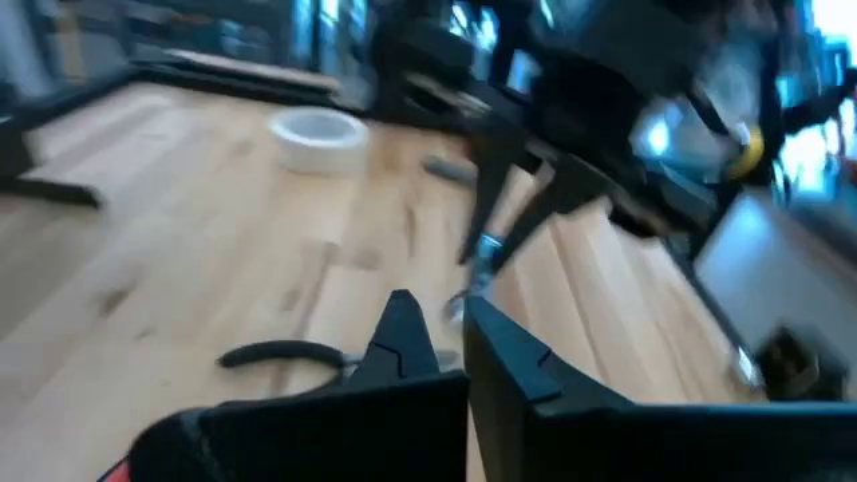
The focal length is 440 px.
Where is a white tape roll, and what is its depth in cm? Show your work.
Location: (319, 155)
Edges: (279, 140), (367, 140)
Span in the image = 367 - 279 = 88 px
Actual span ≈ 10.0 cm
Depth = focal length · actual span / span in the image = 440 · 10.0 / 88 = 50.0 cm
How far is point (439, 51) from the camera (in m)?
0.221
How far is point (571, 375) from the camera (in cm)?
6.7
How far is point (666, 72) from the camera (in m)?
0.184
